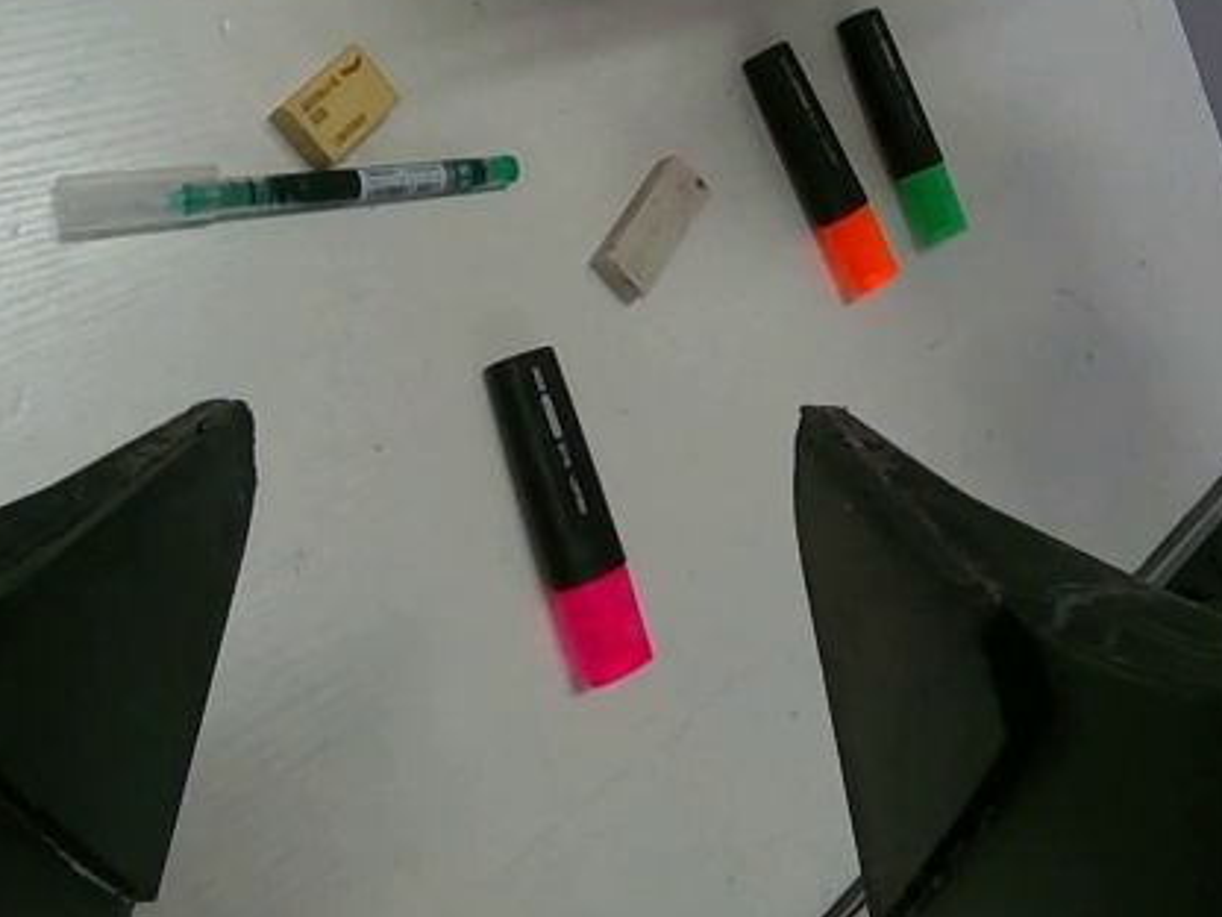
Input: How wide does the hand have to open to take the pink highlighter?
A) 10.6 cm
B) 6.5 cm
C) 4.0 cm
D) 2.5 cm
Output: D
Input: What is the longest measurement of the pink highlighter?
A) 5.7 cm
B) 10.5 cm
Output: B
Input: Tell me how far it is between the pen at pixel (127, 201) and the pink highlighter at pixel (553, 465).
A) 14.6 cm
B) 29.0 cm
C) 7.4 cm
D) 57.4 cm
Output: A
